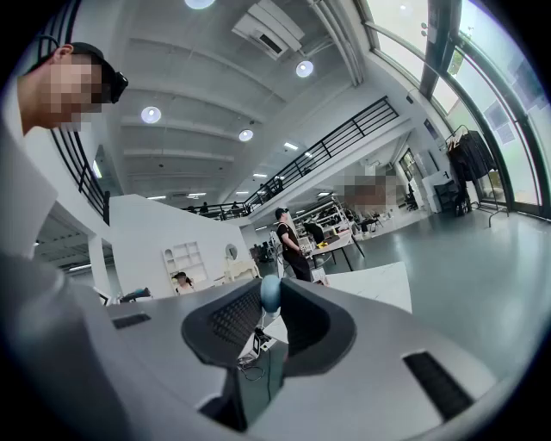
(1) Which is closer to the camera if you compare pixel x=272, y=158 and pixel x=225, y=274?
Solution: Closer: pixel x=225, y=274
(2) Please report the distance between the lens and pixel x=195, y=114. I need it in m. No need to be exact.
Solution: Depth: 3.6 m.
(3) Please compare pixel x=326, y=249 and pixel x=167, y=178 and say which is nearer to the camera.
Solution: Pixel x=326, y=249 is the nearer one.
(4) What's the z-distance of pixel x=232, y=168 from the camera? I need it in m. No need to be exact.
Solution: About 7.5 m.
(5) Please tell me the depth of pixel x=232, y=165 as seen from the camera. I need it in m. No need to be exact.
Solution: 7.4 m.
